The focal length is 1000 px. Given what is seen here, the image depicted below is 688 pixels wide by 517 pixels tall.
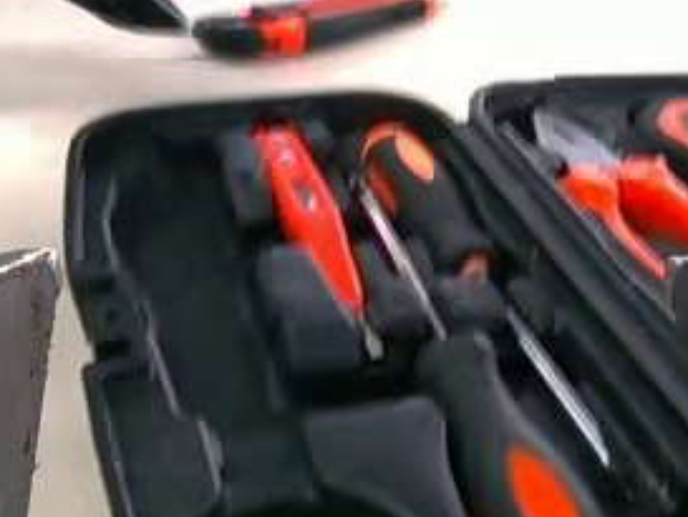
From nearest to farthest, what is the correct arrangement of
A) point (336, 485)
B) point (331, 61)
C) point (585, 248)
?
point (336, 485) < point (585, 248) < point (331, 61)

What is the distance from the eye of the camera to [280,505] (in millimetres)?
225

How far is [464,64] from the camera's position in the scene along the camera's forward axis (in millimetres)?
464

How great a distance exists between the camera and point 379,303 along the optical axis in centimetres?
28.2

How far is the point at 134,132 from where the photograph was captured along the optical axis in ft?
1.099

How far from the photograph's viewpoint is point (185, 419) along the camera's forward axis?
237mm

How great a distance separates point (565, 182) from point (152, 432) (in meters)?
0.171

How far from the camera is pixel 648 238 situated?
0.333 metres

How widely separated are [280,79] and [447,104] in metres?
0.074

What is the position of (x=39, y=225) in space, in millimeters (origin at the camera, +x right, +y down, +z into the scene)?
(-103, -11, 332)

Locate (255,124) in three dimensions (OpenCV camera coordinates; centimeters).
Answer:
(-3.1, -4.8, 35.2)

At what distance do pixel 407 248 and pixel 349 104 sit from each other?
0.247 ft

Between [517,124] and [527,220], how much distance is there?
8.2cm

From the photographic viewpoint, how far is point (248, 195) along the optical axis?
0.327m

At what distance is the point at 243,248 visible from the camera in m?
0.321

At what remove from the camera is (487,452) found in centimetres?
23.5

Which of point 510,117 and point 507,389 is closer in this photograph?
point 507,389

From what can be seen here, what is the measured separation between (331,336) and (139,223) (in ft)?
0.287

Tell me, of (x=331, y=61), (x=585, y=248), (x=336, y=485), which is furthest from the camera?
(x=331, y=61)

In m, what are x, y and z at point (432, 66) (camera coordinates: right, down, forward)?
(0.040, -0.088, 0.457)

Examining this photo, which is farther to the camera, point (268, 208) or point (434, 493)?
point (268, 208)

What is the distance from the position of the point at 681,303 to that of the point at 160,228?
242 millimetres
